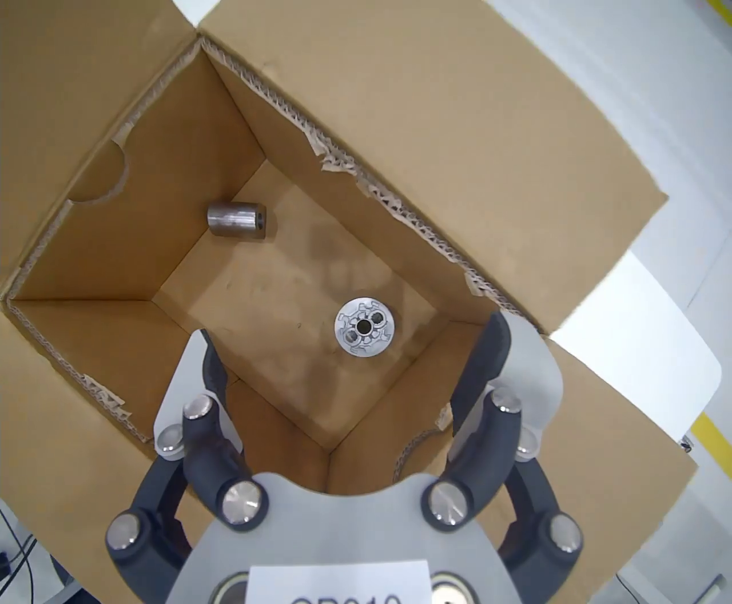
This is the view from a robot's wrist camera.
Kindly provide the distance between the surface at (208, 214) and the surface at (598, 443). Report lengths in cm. 37.6 centimetres.
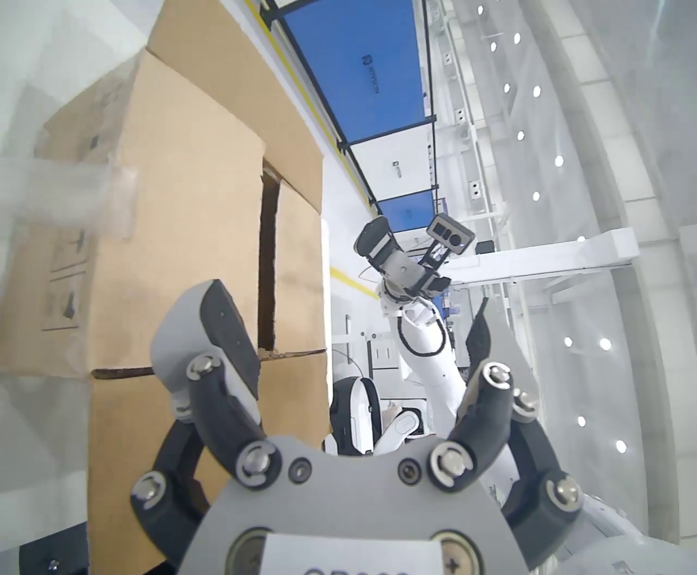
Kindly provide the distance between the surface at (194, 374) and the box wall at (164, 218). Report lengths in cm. 15.4 centimetres.
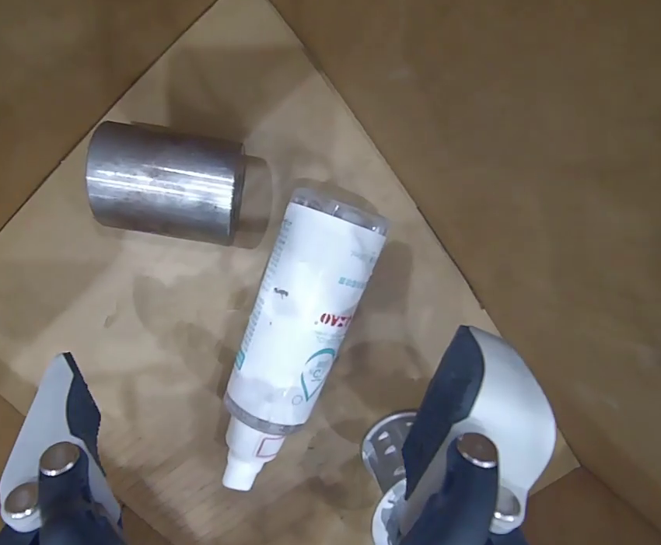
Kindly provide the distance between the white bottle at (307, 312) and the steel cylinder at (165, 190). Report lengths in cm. 6.6 centimetres.
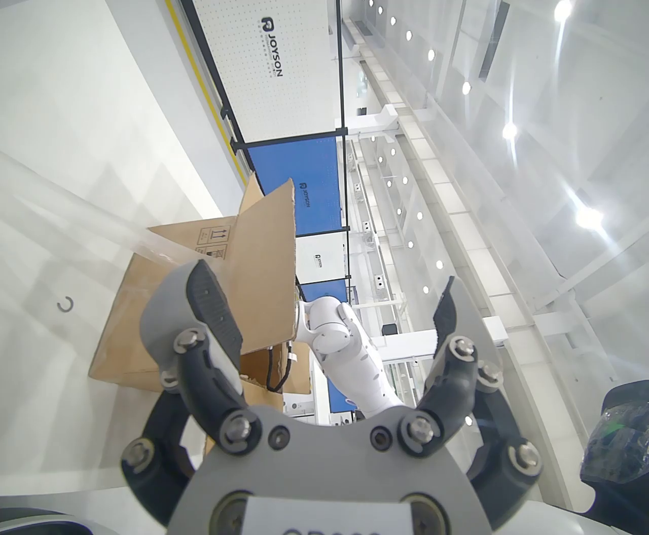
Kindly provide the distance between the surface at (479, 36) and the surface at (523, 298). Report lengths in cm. 473.5 centimetres.
